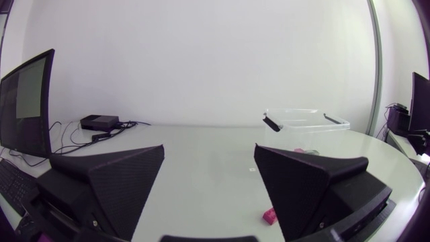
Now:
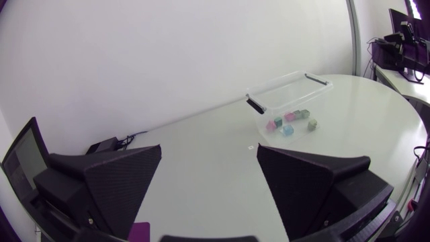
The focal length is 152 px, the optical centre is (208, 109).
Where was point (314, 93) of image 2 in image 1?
[331, 127]
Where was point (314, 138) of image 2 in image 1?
hidden
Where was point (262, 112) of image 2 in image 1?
[277, 130]
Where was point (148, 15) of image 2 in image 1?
[195, 16]
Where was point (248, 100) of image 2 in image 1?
[265, 118]
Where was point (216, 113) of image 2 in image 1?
[224, 131]
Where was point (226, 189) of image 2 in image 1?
[213, 201]
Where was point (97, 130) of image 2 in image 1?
[103, 103]
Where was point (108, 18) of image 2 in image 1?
[158, 5]
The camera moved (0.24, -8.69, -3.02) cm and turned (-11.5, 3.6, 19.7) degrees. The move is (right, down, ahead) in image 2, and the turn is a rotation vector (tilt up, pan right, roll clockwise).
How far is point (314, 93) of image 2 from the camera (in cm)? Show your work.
Same point in image 1: (331, 127)
Lens distortion: too large to triangulate
Estimated depth ≈ 36.4 cm
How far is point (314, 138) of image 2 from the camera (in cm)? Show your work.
Same point in image 1: hidden, so can't triangulate
Estimated depth ≈ 43.6 cm
